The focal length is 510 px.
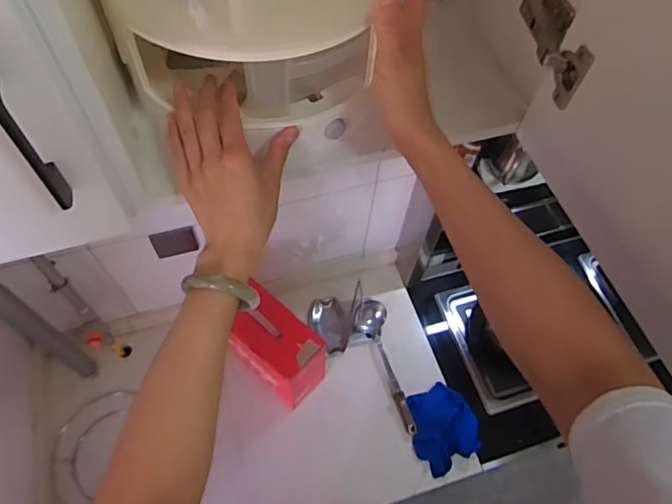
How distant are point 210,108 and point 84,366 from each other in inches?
38.57

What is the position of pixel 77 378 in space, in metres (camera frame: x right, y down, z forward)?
(-0.632, 0.309, 1.248)

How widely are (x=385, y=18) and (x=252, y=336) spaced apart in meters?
0.76

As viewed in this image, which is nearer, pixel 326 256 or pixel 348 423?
pixel 348 423

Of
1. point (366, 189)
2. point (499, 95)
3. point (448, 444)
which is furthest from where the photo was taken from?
point (366, 189)

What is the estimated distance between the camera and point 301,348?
3.434 ft

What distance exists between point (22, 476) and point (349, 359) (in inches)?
30.21

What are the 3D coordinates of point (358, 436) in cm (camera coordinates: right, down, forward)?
(5.6, 44.9, 124.0)

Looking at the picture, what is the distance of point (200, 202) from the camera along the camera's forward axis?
0.45 meters

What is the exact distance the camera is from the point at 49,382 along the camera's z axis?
47.74 inches

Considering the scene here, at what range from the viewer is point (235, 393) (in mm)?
1233

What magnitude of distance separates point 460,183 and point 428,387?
944 mm

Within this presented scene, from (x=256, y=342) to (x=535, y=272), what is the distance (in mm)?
737

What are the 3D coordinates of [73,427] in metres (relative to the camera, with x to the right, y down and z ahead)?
(-0.576, 0.387, 1.120)

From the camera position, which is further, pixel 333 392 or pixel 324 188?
pixel 324 188

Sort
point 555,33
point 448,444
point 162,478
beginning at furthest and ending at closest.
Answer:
1. point 448,444
2. point 555,33
3. point 162,478

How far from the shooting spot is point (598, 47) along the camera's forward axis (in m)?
0.54

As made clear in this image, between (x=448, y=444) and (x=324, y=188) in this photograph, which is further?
(x=324, y=188)

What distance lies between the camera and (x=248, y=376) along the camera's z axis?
125.6 cm

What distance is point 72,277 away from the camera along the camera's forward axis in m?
1.11

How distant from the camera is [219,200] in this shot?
44.5 cm

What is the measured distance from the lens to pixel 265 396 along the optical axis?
124.4 cm

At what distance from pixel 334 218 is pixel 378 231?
0.14 metres
